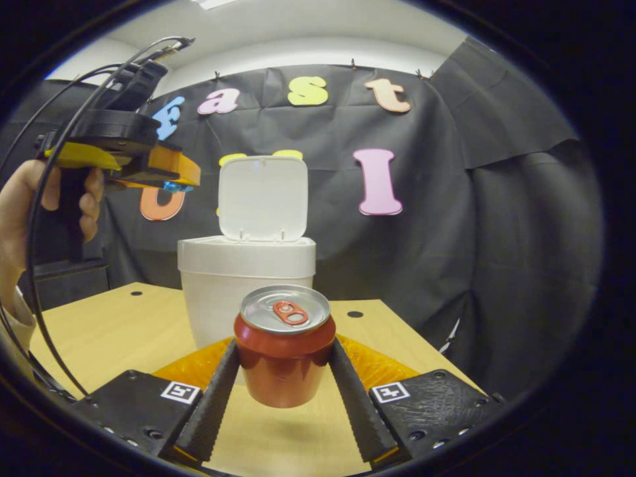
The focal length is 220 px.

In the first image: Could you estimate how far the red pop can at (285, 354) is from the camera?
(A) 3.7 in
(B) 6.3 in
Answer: (A)
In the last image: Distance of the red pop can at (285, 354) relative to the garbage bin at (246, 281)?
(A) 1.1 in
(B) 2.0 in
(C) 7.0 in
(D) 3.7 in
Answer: (C)
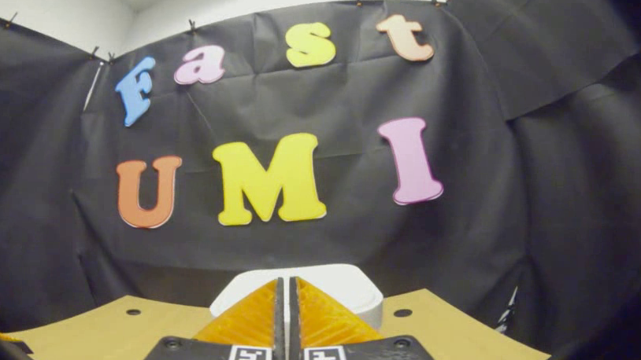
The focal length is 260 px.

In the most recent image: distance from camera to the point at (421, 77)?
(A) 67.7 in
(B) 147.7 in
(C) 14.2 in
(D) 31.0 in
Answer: (D)
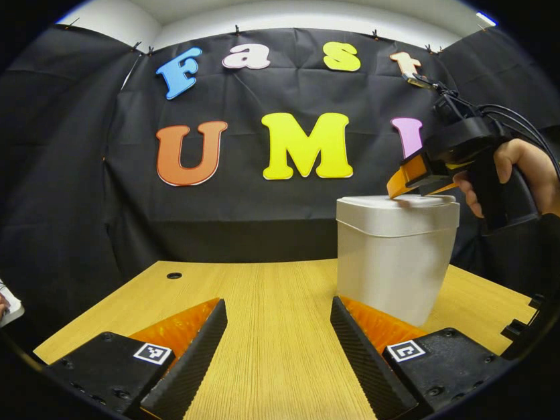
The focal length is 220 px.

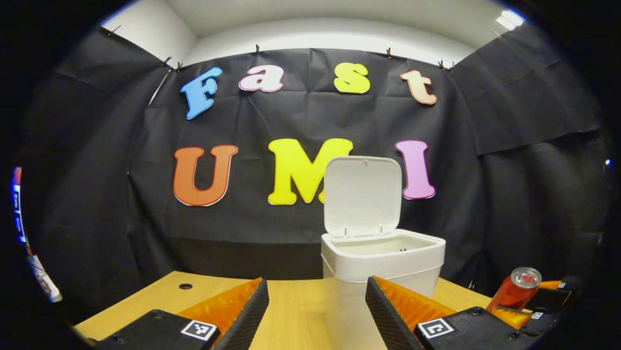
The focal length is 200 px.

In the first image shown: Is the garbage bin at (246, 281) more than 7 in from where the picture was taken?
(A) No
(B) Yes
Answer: (B)
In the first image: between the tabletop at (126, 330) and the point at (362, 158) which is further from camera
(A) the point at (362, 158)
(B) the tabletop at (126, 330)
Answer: (A)
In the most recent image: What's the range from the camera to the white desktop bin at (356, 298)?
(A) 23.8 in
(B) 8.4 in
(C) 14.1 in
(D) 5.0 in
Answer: (B)
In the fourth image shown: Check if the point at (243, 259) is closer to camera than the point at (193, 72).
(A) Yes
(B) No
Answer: (A)
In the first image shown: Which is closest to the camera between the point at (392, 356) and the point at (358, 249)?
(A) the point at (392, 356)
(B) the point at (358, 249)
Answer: (A)
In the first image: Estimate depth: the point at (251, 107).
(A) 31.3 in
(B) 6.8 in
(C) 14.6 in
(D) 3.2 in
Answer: (A)
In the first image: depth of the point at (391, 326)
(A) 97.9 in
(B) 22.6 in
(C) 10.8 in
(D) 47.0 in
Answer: (B)
